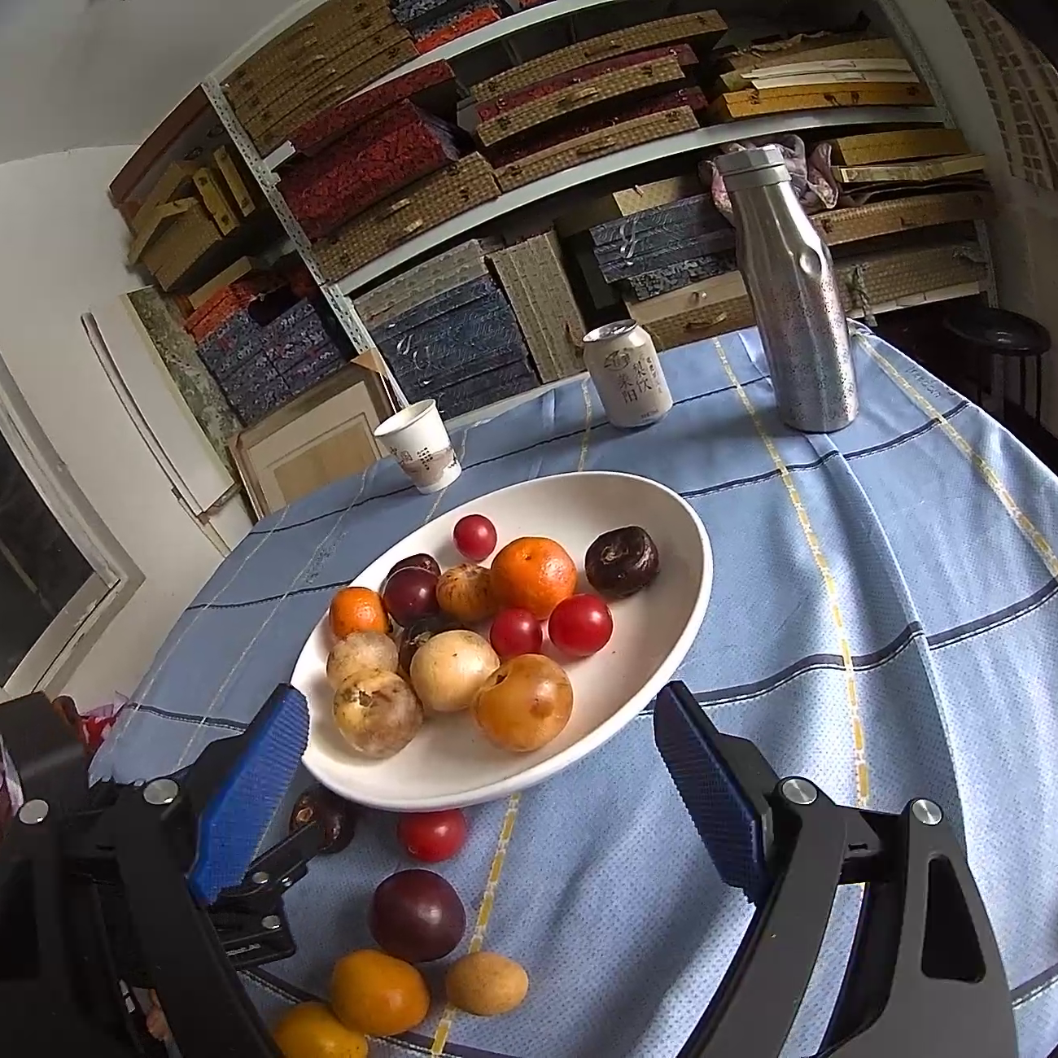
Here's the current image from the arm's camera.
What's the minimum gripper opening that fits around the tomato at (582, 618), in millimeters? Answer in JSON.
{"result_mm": 30}
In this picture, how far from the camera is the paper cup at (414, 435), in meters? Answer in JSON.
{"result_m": 0.491}
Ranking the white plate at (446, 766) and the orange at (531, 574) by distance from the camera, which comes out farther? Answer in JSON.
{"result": "orange"}
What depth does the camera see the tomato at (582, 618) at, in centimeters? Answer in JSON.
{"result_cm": 23.1}
